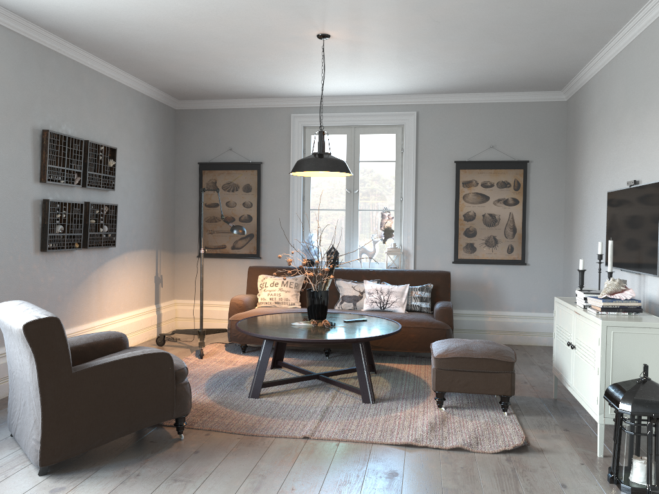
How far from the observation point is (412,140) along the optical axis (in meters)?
6.39

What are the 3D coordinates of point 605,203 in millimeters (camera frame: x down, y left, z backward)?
(-332, -2305, -4771)

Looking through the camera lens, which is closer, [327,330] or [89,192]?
[327,330]

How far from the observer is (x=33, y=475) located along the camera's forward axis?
9.24ft

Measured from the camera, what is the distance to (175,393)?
10.5 ft

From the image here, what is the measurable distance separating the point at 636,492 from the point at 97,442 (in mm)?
2665

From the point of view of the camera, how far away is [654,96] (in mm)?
3780

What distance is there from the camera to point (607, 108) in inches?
187

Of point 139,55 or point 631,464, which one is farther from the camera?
point 139,55

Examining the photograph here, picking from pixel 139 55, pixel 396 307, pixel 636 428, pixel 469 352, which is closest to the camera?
pixel 636 428

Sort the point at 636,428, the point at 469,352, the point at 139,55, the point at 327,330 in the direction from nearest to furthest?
the point at 636,428 → the point at 469,352 → the point at 327,330 → the point at 139,55

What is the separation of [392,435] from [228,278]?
3826 mm

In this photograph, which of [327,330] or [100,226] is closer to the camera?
[327,330]

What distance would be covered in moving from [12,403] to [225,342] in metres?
2.98

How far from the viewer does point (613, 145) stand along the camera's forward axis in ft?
15.0

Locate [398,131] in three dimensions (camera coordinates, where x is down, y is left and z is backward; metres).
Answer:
(-1.27, -0.78, -6.48)

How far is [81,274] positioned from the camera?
5.04m

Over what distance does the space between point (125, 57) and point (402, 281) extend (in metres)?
3.37

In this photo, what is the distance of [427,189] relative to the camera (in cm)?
640

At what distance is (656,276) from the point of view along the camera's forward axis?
3596 millimetres

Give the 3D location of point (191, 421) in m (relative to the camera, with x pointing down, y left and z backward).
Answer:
(1.13, 0.87, -3.60)

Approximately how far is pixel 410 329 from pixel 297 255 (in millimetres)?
1974

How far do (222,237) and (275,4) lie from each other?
3.45 metres
